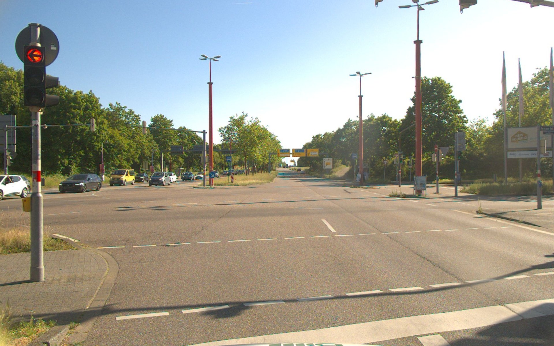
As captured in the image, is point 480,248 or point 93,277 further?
point 480,248

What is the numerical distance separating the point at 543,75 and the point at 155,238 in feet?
126

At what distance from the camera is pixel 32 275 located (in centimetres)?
700

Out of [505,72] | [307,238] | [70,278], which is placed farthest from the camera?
[505,72]

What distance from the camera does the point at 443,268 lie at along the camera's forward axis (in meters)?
7.77

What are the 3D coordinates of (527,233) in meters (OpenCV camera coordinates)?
(6.54, 1.60, 12.36)

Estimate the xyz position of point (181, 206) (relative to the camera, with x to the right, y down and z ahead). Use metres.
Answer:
(-4.37, 1.52, 20.36)

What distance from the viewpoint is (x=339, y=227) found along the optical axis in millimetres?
13148

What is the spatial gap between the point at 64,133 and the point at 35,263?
192 feet

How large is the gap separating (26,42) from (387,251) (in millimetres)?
7257

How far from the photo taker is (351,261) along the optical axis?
27.0ft

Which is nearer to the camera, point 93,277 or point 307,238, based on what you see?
point 93,277

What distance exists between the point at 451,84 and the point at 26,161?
190 feet

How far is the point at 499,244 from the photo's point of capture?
10.4 metres

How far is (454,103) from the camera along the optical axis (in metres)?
66.0

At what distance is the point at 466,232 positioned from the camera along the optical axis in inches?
493

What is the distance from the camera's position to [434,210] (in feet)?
62.5

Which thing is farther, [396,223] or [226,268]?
[396,223]

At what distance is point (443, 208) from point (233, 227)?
10679 mm

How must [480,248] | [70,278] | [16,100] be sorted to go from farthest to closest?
[16,100] > [480,248] > [70,278]

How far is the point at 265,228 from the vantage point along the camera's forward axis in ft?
42.2

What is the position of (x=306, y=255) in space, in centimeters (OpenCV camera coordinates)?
(49, 155, 895)

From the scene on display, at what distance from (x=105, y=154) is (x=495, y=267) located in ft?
240
